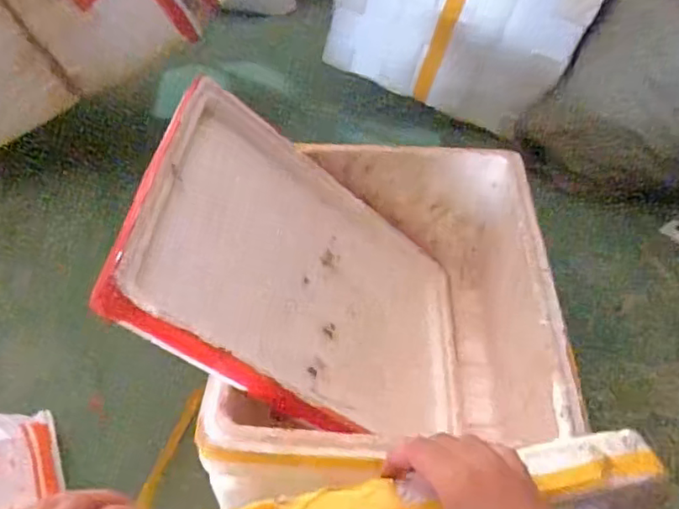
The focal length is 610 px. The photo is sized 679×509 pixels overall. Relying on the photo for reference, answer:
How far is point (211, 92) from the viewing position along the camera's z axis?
2.919 feet

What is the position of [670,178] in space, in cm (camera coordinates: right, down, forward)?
(62.0, -14.3, 113.9)

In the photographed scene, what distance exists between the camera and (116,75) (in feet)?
4.30

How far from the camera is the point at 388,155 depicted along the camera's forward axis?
1.04 metres

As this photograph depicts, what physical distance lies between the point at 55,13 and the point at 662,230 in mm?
1266

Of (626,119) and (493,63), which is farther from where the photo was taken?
(493,63)

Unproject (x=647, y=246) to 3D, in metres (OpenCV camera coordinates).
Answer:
(0.599, -0.016, 1.181)

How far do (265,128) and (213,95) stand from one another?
0.336 ft

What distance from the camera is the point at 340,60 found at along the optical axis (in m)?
1.48

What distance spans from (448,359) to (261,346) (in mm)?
391

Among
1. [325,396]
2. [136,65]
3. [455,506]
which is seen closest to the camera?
[455,506]

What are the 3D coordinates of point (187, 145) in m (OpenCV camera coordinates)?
(-0.203, -0.146, 0.814)

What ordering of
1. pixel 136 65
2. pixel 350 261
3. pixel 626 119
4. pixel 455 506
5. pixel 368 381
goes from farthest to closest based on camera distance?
pixel 136 65 → pixel 626 119 → pixel 350 261 → pixel 368 381 → pixel 455 506

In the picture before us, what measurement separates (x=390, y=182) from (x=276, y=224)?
0.27 metres

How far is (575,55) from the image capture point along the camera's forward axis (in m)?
1.26

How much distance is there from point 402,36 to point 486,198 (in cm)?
56.8

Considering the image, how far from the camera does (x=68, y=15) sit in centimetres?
121.5

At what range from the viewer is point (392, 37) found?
1.41 metres

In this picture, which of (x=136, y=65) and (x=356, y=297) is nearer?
(x=356, y=297)

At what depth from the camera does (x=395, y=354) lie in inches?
36.87

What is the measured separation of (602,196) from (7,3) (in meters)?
1.25

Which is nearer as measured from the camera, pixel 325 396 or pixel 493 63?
pixel 325 396

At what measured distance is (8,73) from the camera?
1.27 metres
